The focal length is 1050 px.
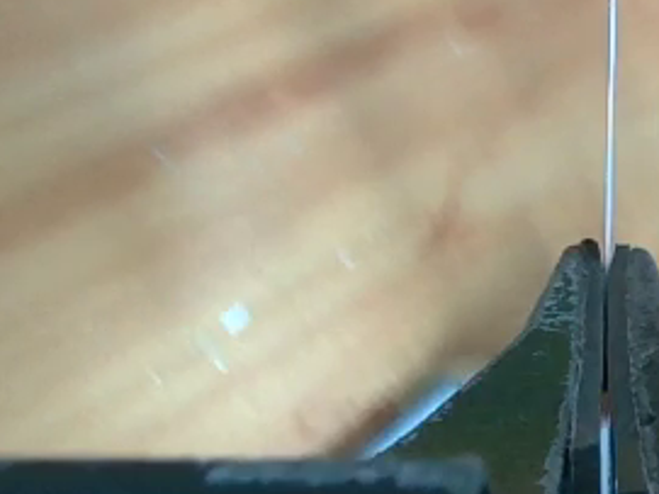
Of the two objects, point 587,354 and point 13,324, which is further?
point 13,324

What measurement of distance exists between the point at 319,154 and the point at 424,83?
0.045m

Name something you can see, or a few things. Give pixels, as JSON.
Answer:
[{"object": "thin dark card", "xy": [611, 98]}]

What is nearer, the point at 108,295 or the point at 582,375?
the point at 582,375

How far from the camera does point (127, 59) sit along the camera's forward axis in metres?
0.317

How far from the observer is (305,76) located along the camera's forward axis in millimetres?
337

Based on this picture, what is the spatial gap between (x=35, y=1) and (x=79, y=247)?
0.220 ft

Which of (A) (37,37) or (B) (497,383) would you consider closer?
(B) (497,383)

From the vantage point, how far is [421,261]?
0.355 metres

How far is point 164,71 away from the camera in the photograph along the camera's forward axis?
1.050ft

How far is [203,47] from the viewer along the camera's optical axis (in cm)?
32.5

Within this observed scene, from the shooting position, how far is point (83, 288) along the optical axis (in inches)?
12.35

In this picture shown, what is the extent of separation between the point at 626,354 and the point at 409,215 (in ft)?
0.833

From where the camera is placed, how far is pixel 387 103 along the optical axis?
34.9cm

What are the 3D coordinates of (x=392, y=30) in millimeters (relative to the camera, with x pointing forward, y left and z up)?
(349, -21, 71)

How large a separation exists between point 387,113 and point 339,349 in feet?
0.252

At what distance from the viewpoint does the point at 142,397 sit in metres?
0.320

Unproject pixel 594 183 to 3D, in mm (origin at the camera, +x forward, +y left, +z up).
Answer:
(384, -98, 23)
